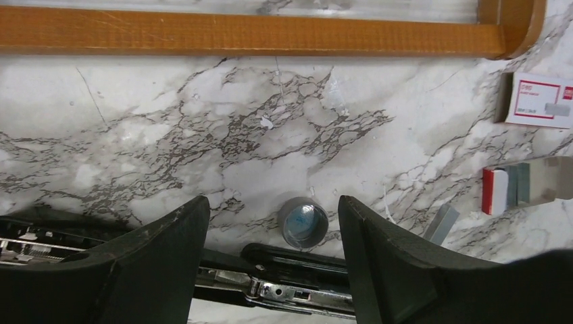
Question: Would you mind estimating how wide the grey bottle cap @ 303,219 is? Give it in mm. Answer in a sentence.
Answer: For the grey bottle cap @ 303,219, the width is 32 mm.

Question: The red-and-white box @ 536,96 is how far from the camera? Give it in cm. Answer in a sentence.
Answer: The camera is separated from the red-and-white box @ 536,96 by 22.7 cm.

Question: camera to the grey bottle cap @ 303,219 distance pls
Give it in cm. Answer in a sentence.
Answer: In camera coordinates, the grey bottle cap @ 303,219 has a depth of 20.2 cm.

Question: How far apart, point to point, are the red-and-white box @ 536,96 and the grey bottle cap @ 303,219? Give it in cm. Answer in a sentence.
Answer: As the crow flies, the red-and-white box @ 536,96 to the grey bottle cap @ 303,219 is 20.7 cm.

